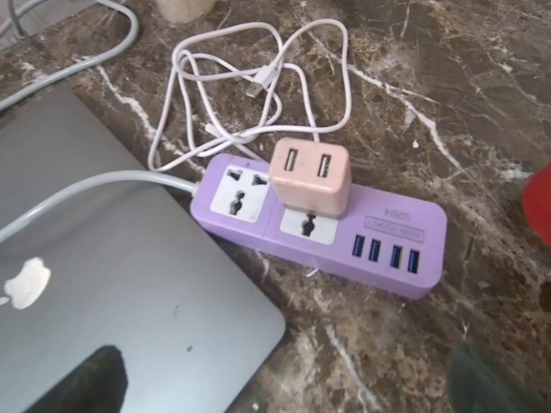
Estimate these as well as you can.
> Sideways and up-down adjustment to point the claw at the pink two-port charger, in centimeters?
right 1.0, up 0.8
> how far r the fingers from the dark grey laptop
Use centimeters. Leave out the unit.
21.5
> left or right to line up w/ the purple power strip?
right
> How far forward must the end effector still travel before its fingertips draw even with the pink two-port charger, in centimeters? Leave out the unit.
9.0
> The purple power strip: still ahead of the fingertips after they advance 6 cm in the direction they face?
yes
